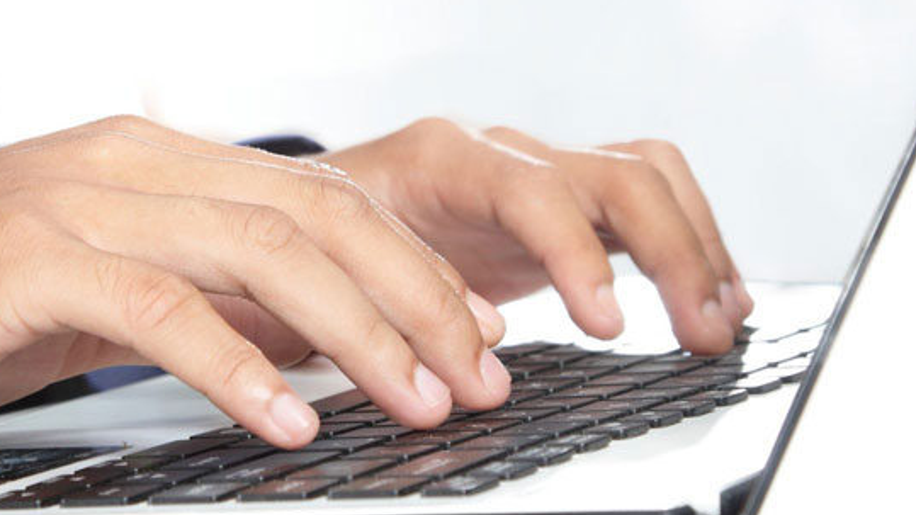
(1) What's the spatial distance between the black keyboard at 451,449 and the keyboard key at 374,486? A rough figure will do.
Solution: About 0.04 m apart.
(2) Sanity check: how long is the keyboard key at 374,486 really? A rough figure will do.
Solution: Maybe 0.02 m.
